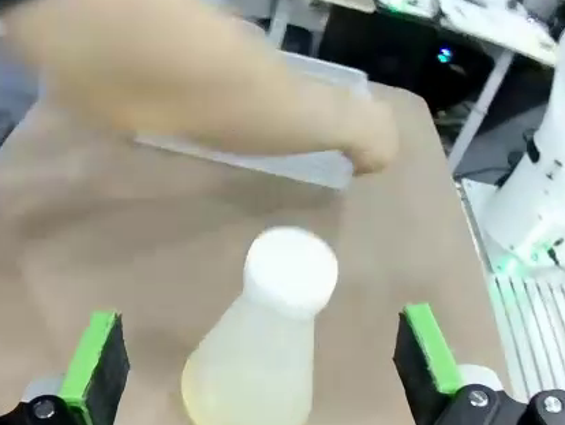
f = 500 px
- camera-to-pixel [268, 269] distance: 26.9 cm.
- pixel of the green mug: No green mug in view.
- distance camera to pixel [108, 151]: 56.7 cm.
